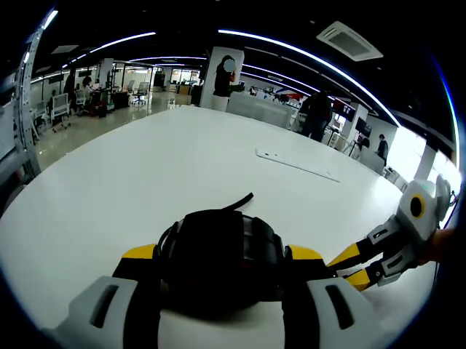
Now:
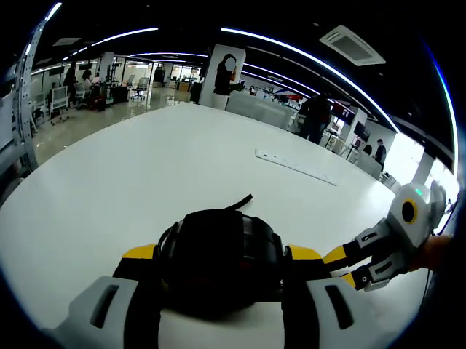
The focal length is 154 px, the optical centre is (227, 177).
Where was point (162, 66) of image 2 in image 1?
[161, 70]
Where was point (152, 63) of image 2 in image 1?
[151, 68]
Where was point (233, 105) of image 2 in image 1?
[233, 106]
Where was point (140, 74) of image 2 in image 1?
[140, 79]
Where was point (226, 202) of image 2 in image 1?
[226, 201]
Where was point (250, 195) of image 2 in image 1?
[250, 193]
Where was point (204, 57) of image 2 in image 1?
[203, 60]
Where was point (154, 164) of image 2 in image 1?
[154, 167]
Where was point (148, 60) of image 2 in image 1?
[148, 65]
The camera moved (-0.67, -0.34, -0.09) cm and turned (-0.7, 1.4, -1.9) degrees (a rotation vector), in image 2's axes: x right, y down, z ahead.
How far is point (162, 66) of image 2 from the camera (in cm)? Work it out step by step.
Same point in image 1: (161, 70)
Lens distortion: too large to triangulate
Depth by eye ~ 458.6 cm
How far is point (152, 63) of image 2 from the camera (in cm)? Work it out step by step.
Same point in image 1: (151, 68)
Lens distortion: too large to triangulate
Depth by eye ~ 425.5 cm
